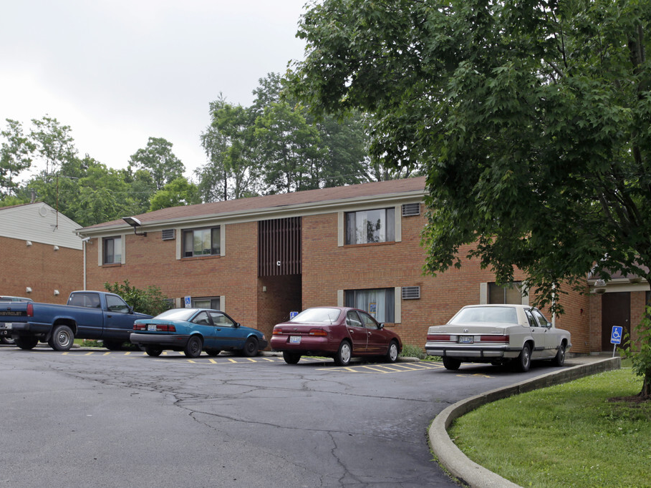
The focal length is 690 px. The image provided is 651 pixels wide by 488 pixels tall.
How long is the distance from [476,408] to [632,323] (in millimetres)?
18951

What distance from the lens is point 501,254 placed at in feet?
35.2

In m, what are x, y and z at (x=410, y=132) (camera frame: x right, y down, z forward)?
(1.14, -1.49, 9.23)

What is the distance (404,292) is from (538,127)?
56.3 feet

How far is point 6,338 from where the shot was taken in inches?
902

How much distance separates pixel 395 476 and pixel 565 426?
2823 mm

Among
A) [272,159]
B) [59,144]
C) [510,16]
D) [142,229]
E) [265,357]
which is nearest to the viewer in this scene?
[510,16]

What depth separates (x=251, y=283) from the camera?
28.6 metres

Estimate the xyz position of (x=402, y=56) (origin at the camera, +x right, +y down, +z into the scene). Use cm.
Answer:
(100, -244, 897)

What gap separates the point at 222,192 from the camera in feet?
190

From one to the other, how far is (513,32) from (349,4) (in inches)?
85.9

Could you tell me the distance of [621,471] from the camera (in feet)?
18.9

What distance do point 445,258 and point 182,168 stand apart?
60.9 meters

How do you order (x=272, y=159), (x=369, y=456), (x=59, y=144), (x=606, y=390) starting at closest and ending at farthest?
(x=369, y=456) < (x=606, y=390) < (x=272, y=159) < (x=59, y=144)

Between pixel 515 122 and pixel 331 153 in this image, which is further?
pixel 331 153

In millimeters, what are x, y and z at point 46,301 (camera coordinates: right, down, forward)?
(-16318, 3371, 41130)

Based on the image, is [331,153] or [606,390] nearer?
[606,390]

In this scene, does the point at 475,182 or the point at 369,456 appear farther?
the point at 475,182

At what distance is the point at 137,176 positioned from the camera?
6742cm

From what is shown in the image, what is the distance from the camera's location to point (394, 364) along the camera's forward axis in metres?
18.5

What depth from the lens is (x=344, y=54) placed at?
9.16 meters

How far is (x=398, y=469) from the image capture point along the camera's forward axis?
6.31m

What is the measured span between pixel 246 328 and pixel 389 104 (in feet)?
41.8
